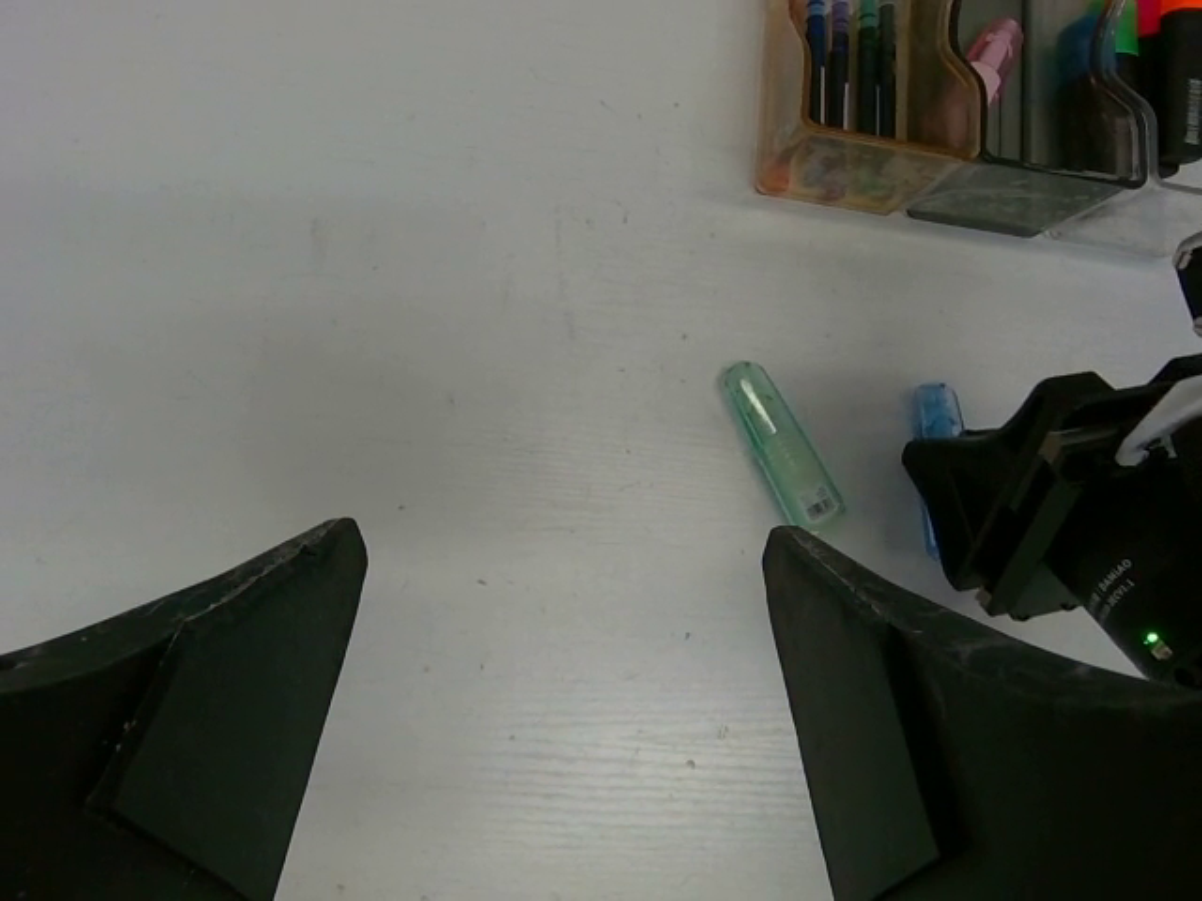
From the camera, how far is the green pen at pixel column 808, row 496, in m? About 0.333 m from the camera.
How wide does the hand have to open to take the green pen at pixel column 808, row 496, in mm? That'd be about 24 mm.
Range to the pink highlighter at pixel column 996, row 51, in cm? Depth: 37.8 cm.
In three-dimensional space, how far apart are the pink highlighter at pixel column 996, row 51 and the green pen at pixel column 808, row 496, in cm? Looks like 25.8 cm.
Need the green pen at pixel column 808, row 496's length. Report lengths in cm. Maybe 8.5 cm.
